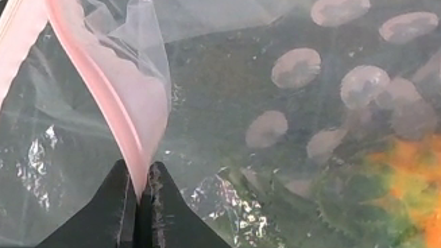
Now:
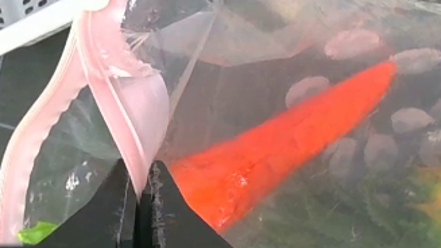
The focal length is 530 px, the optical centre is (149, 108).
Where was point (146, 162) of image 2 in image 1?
moved
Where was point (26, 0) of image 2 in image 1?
out of view
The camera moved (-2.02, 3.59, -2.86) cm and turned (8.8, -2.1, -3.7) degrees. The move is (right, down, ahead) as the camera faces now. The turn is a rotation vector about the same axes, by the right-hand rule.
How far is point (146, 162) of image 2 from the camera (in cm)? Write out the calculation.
In image 1: it moved, so can't triangulate
Depth by eye ≈ 13.0 cm
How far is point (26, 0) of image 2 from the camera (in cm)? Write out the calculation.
In image 1: out of view, so can't triangulate
Depth by eye ≈ 48.3 cm
